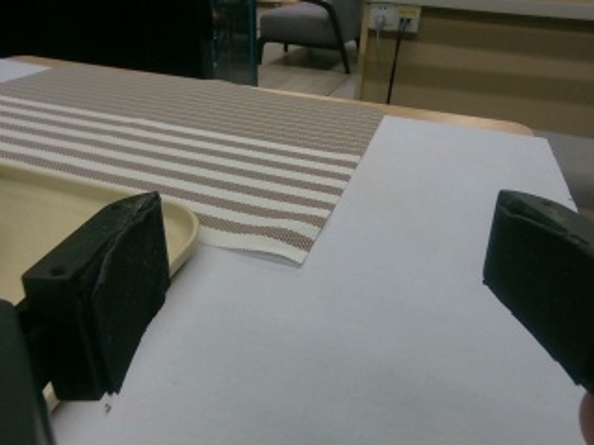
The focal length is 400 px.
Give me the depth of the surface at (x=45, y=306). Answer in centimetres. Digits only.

6.8

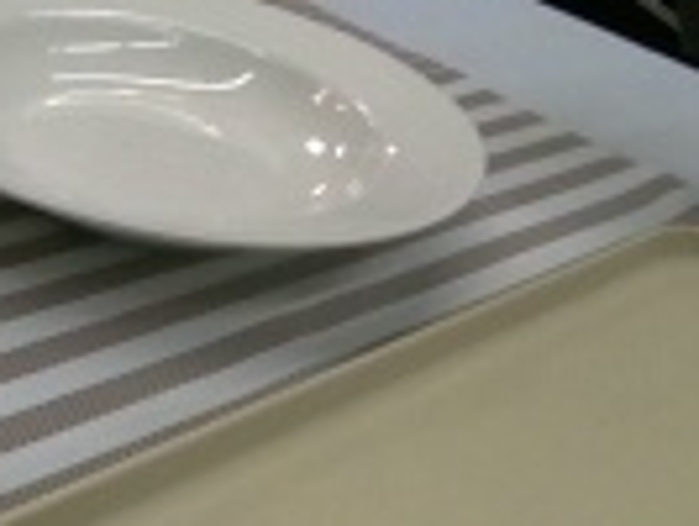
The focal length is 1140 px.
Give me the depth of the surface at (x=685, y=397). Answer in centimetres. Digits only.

36.4

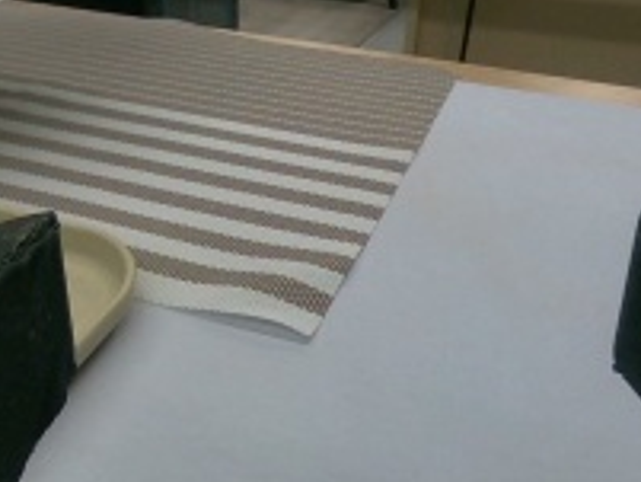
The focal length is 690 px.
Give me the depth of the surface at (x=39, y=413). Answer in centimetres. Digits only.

9.0

